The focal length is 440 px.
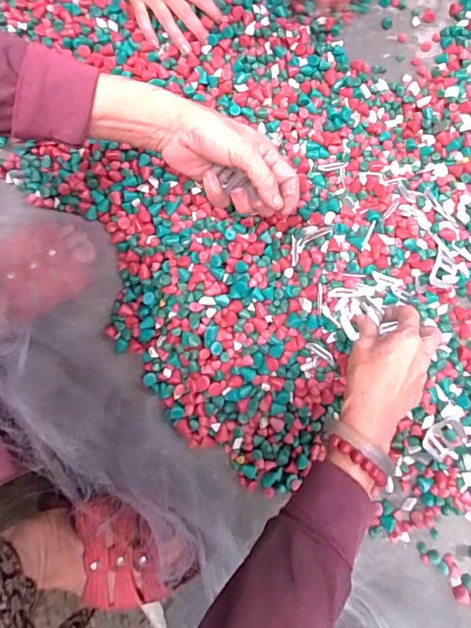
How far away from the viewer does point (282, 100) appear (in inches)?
19.13

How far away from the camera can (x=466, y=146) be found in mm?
449

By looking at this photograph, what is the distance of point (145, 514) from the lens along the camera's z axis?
49.1 cm

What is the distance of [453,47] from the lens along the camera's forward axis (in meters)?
0.463

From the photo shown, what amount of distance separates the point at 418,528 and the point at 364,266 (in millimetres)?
273

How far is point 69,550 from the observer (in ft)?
1.756

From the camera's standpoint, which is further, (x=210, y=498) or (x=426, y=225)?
(x=210, y=498)

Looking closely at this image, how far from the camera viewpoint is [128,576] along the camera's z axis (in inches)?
20.58

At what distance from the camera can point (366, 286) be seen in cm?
45.7

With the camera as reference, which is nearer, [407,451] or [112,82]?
[112,82]

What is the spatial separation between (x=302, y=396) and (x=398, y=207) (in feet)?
0.752

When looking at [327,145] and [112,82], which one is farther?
[327,145]

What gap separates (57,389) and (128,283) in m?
0.131

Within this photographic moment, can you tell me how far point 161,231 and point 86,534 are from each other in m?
0.301

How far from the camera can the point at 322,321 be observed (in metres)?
0.482

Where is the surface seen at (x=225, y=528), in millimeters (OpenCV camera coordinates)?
(-2, 206, 521)

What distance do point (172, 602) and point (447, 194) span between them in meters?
0.522

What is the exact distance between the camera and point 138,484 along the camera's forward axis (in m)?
0.492

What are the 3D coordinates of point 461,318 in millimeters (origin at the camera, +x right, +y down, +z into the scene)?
(254, 1, 471)

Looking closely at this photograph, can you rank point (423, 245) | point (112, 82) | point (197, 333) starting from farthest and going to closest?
1. point (197, 333)
2. point (423, 245)
3. point (112, 82)

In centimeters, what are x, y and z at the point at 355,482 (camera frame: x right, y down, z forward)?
(8.9, 11.3, 33.9)

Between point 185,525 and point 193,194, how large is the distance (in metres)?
0.338

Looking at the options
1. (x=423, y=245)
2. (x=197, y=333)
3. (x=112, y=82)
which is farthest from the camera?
(x=197, y=333)
